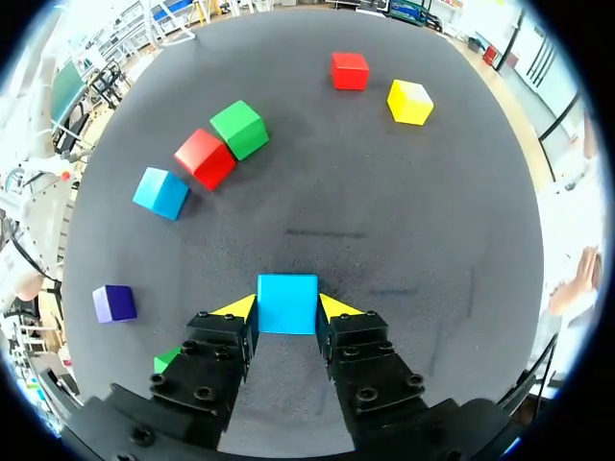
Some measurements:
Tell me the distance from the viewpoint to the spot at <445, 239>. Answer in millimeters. Its depth is about 122 millimeters.
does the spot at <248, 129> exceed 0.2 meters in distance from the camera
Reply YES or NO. NO.
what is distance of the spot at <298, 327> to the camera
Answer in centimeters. That's 8.7 centimeters.
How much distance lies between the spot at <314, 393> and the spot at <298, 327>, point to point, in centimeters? Estimated: 7.1 centimeters.
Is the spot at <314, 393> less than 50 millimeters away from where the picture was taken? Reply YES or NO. NO.
